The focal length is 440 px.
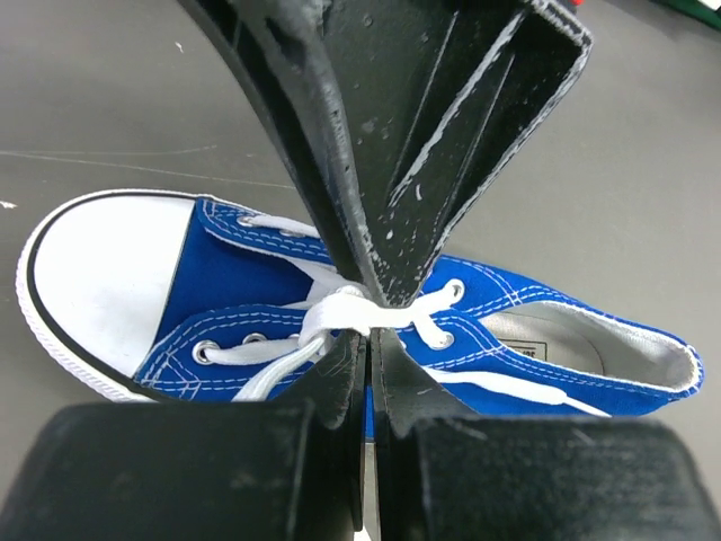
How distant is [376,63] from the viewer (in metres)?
0.083

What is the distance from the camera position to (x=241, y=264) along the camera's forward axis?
6.47 inches

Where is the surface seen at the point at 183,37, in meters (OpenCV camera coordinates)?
(-0.098, -0.125, 0.233)

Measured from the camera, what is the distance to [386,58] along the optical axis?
0.274 ft

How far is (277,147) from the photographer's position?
11.3cm

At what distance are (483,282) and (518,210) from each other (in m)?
0.116

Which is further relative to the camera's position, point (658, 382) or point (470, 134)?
point (658, 382)

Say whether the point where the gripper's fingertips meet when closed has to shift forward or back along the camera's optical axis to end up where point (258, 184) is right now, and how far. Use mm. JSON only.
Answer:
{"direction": "forward", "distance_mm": 71}

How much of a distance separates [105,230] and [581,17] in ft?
1.144

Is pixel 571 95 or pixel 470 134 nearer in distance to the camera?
pixel 470 134

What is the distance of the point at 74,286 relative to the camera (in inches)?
5.85

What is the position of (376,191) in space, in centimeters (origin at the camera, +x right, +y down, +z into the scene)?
(0.2, -1.8, 9.8)

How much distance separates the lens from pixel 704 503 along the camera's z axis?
0.030 metres

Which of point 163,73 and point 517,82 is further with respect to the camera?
point 163,73

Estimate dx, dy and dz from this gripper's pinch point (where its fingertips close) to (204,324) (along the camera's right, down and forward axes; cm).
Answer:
(-5.8, 0.0, 0.6)

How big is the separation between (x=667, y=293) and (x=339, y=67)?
276 mm

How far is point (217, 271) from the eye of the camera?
16.1 centimetres

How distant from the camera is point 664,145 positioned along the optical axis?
1.007ft

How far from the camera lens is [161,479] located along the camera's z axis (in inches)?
1.21

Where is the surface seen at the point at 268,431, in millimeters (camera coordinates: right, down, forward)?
(-7, 12, 33)

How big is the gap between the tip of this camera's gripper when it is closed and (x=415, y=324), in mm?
16

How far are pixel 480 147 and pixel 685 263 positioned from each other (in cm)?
25.1

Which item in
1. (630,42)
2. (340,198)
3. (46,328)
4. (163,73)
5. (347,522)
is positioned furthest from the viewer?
(630,42)

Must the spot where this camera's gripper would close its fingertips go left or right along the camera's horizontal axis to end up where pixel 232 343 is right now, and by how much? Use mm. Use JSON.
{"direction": "left", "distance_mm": 49}

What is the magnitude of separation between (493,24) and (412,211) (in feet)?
0.140

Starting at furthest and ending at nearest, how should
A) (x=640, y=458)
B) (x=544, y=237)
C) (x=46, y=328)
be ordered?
(x=544, y=237)
(x=46, y=328)
(x=640, y=458)
